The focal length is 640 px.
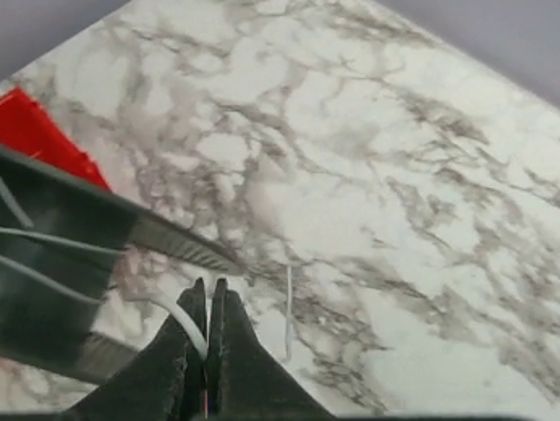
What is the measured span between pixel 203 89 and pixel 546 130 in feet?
1.11

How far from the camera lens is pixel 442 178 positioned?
58.3 centimetres

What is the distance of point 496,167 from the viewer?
586 millimetres

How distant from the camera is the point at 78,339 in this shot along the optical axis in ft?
0.93

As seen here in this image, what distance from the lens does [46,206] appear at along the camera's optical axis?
0.837 ft

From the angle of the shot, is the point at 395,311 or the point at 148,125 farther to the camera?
the point at 148,125

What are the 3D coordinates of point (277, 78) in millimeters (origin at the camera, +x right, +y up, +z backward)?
(-3, 138, -670)

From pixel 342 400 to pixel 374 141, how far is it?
0.25 meters

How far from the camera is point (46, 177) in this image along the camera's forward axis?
0.759ft

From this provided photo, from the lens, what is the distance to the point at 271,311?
523mm

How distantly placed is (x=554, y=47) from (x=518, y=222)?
0.17 m

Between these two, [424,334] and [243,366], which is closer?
[243,366]

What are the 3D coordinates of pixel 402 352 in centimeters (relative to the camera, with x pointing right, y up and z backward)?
(9.4, -10.9, -49.6)

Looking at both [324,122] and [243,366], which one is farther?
[324,122]

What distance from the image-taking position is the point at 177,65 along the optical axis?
27.34 inches

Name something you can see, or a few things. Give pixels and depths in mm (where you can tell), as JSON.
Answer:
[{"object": "white cable", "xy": [186, 321]}, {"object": "spool", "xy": [8, 264], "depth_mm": 258}]

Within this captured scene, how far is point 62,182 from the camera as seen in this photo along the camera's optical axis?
0.23 metres

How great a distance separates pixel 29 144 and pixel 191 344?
0.56 metres
